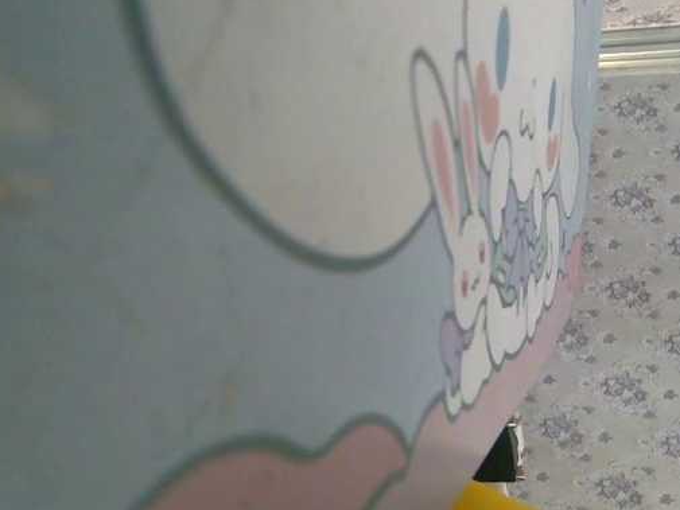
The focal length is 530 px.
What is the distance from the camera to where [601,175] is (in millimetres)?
674

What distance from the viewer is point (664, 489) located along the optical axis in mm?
589

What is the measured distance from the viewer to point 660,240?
0.642m

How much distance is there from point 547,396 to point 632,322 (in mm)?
132

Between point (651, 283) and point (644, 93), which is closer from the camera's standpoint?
point (651, 283)

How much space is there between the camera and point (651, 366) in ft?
2.026

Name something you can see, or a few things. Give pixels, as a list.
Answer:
- tin (151, 289)

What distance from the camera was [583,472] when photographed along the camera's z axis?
61.2 centimetres

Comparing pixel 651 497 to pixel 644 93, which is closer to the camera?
pixel 651 497

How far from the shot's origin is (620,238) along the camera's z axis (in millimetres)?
654

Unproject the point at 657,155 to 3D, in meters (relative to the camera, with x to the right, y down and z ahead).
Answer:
(0.388, -0.121, 0.661)

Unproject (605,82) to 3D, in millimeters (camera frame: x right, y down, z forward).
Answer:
(339, -220, 694)

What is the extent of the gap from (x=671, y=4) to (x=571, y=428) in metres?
0.501

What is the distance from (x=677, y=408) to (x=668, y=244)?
0.625ft

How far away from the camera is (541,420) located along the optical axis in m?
0.635

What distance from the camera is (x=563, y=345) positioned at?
2.122 ft

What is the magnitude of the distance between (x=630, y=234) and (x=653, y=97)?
0.580 ft
